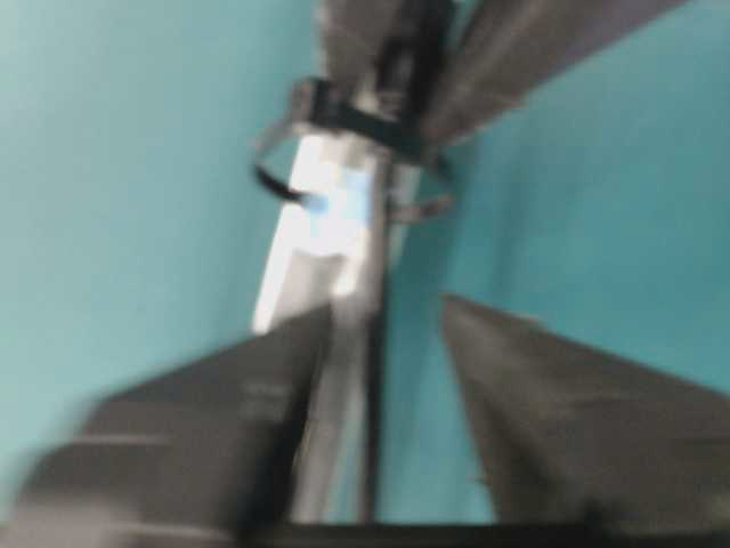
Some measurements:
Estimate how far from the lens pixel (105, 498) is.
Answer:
approximately 66 millimeters
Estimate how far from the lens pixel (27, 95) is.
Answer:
approximately 212 millimeters
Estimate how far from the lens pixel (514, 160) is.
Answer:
approximately 231 millimeters
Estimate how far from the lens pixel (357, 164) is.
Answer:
approximately 192 millimeters
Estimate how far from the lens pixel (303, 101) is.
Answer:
approximately 113 millimeters
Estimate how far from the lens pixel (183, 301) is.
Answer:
approximately 208 millimeters
